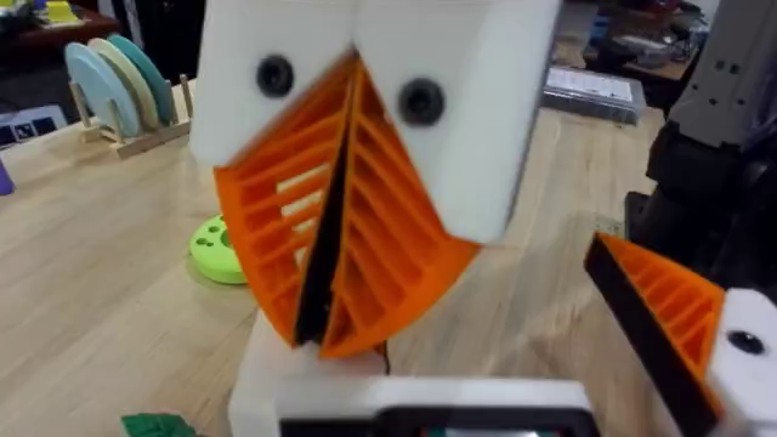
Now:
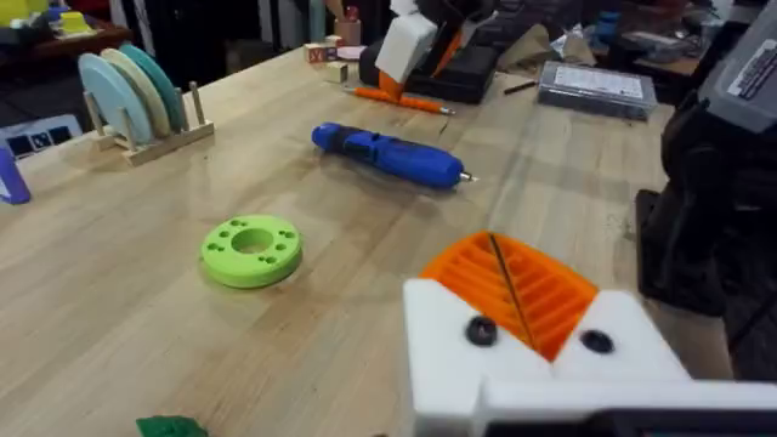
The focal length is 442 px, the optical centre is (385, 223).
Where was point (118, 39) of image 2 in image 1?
[105, 29]
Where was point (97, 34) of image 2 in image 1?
[84, 24]
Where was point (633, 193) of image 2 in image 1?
[622, 195]
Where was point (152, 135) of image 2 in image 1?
[140, 127]
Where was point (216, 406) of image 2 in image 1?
[203, 403]
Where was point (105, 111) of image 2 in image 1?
[91, 102]
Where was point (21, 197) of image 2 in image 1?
[4, 188]
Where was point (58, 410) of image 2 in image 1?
[40, 407]
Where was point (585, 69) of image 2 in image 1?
[576, 72]
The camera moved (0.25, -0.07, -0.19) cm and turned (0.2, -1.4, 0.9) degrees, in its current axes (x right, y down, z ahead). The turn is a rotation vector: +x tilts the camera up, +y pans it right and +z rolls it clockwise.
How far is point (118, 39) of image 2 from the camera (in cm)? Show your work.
Same point in image 1: (105, 29)
Lens distortion: small
Corrected for the turn = (105, 29) rotated by (-0.2, 1.4, -0.9) degrees = (117, 38)
Disparity in x = 117 - 118 = -1 px, too small to triangulate
Depth by eye: about 137.5 cm
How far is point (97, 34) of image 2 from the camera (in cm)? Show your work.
Same point in image 1: (84, 24)
Lens distortion: small
Corrected for the turn = (84, 24) rotated by (-0.2, 1.4, -0.9) degrees = (97, 34)
Disparity in x = 97 - 97 = 0 px, too small to triangulate
Depth by eye: about 132.8 cm
